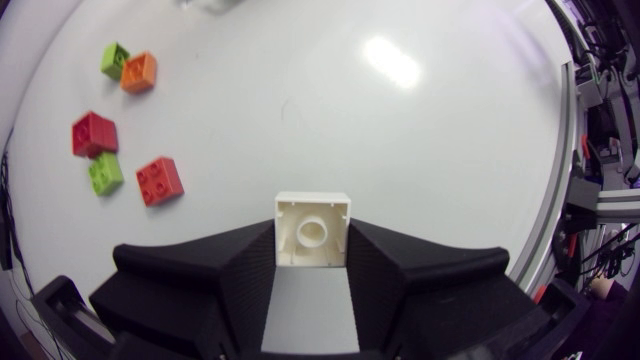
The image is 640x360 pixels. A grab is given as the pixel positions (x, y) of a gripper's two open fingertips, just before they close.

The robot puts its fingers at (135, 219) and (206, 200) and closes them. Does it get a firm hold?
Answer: No

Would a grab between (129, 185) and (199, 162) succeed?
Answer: Yes

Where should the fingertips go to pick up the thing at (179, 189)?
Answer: [[157, 143], [169, 223]]

